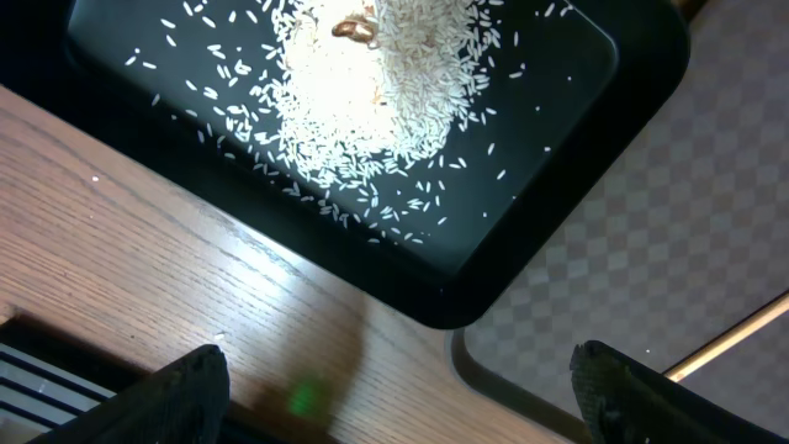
Is the black tray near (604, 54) positioned to the left or right of the gripper in this frame? Answer in JSON. Answer: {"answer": "right"}
Tell me whether the jaws would still fall short of the black tray once pushed 0.2 m along their axis. Answer in JSON. Answer: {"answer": false}
Which one, up or down in the camera frame, makes the tool point straight at the black tray? Answer in JSON. Answer: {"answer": "up"}
